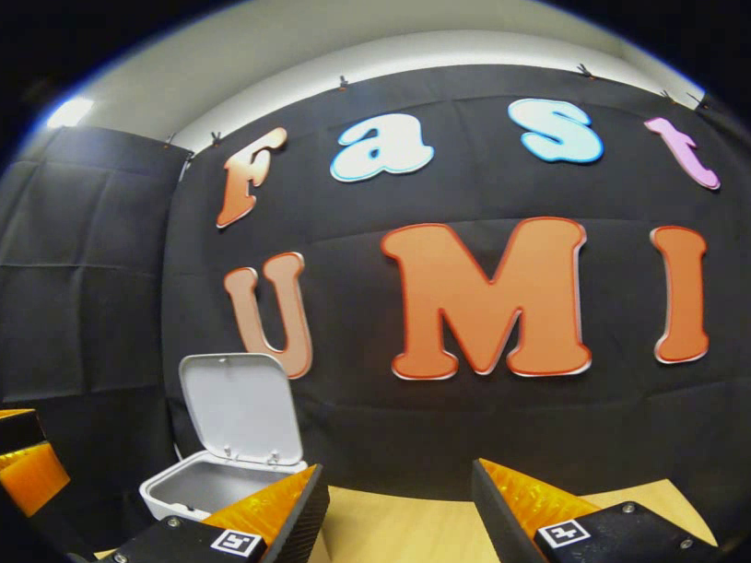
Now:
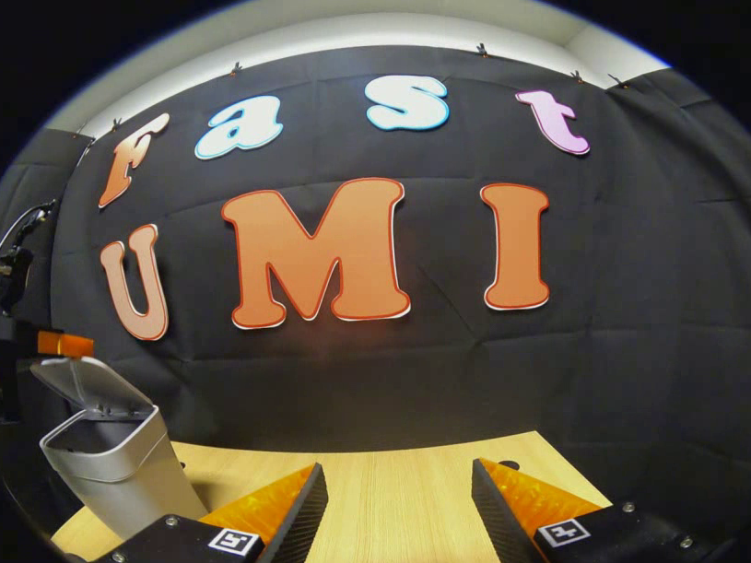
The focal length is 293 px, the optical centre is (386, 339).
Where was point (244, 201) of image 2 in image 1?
[408, 234]
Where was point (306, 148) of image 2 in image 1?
[467, 177]
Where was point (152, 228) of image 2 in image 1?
[296, 256]
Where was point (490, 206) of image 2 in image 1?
[661, 251]
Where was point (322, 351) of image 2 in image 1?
[489, 406]
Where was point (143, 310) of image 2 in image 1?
[280, 346]
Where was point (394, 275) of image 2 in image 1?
[578, 327]
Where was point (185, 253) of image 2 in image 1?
[331, 287]
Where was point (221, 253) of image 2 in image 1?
[380, 292]
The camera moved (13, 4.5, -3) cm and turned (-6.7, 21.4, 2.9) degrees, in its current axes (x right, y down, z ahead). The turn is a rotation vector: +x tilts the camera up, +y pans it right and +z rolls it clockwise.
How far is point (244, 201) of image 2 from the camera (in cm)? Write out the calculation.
Match in image 1: (408, 234)
Lens distortion: too large to triangulate
Depth by eye ~ 48.8 cm
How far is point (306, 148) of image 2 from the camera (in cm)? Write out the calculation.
Match in image 1: (467, 177)
Lens distortion: too large to triangulate
Depth by eye ~ 47.0 cm
